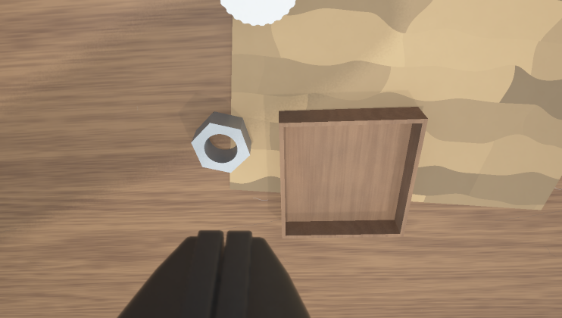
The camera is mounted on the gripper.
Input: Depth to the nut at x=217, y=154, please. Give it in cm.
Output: ~28.5 cm
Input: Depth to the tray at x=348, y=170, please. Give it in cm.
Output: ~30.2 cm
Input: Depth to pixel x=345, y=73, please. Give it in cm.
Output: ~26.3 cm
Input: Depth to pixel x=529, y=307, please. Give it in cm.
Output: ~40.3 cm
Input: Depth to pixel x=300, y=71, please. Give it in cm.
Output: ~26.1 cm
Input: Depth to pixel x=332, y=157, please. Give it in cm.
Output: ~29.5 cm
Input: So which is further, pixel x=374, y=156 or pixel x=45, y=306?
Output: Pixel x=45, y=306
